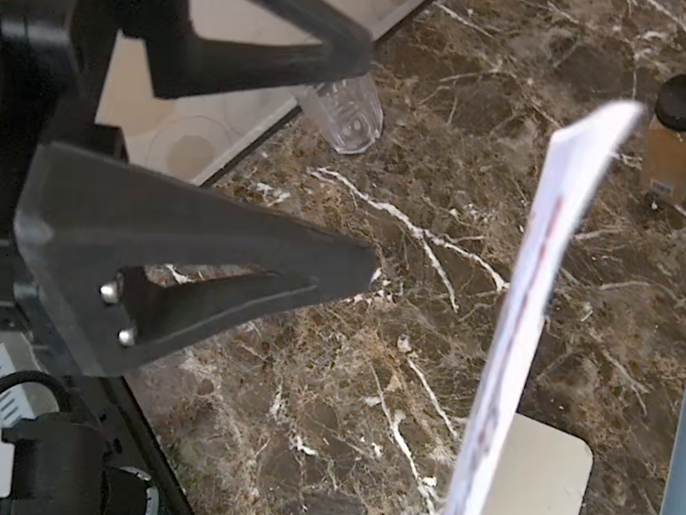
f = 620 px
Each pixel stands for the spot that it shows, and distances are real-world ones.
What's the length of the vector from the point at column 195, row 440 to the point at column 114, row 229? Round it.
=> I get 0.49 metres.
the depth at the point at column 227, row 257? Round it.
=> About 0.15 metres.
what is distance of the point at column 205, row 54 to the camera
Round it.
=> Around 0.23 metres.
What distance separates the point at column 114, row 229 from the camera? Round it.
=> The depth is 0.13 metres.
Quick one: depth of the point at column 195, row 440? Round it.
=> The point at column 195, row 440 sits about 0.59 metres away.
